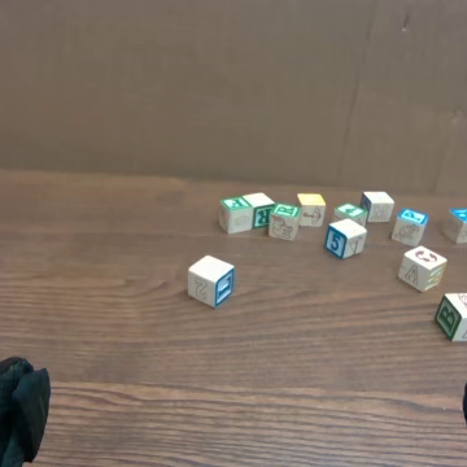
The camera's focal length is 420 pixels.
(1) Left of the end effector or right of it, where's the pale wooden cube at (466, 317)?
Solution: right
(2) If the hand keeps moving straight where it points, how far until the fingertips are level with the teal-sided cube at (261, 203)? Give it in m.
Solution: 0.385 meters
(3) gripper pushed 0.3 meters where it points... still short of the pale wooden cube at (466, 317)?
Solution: no
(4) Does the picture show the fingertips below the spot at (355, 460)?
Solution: no
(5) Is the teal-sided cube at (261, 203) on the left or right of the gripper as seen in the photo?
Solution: right
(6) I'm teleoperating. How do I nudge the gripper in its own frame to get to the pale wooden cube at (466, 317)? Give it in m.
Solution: right 0.184 meters, down 0.139 meters, forward 0.207 meters
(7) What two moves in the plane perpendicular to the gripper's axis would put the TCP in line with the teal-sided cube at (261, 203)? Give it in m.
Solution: right 0.023 meters, down 0.110 meters
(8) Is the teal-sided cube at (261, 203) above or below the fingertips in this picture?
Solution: above
